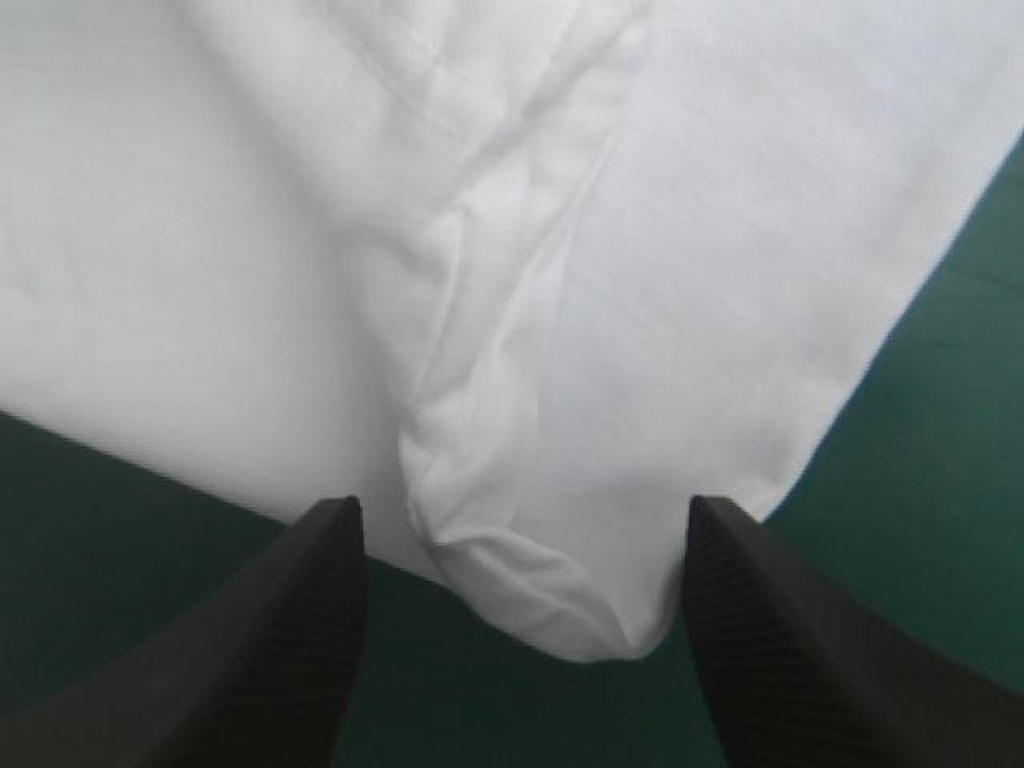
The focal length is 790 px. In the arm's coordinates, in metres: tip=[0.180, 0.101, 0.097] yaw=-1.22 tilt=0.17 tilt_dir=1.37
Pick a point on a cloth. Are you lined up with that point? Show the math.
Cloth: at (279, 212)
Where the gripper would land: (532, 501)
Offset right in the picture ≈ -0.044 m
Offset up in the picture ≈ 0.049 m
Picture right, in the arm's axes = (cos(yaw), sin(yaw)) = (cos(-1.22), sin(-1.22)) = (0.344, -0.939)
Picture up, in the arm's axes = (-sin(yaw), cos(yaw)) = (0.939, 0.344)
Move = offset right × picture right + offset up × picture up = -0.044 × (0.344, -0.939) + 0.049 × (0.939, 0.344) = (0.031, 0.058) m
New position = tip + move = (0.180, 0.101) + (0.031, 0.058) = (0.211, 0.159) m
Distance to move = √(0.031² + 0.058²) = 0.066 m
Lined up (within 0.02 m)? 0.066 ≥ 0.02, so no
